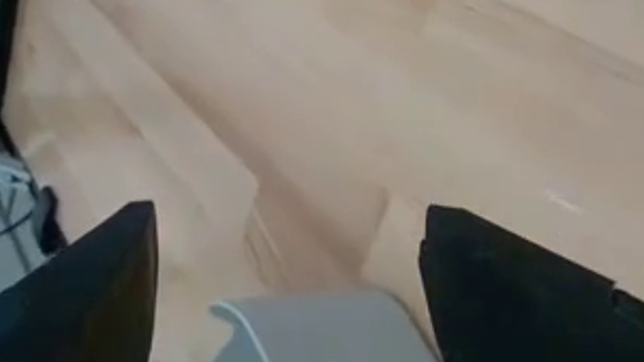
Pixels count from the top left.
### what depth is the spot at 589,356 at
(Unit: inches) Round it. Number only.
3

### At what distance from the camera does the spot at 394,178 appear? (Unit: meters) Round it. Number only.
0.30

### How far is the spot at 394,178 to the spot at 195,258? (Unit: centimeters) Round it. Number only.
17

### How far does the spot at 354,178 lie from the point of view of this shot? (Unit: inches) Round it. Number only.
13

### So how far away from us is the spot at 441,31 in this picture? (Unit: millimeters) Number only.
278

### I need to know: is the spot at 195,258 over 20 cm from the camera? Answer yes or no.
yes

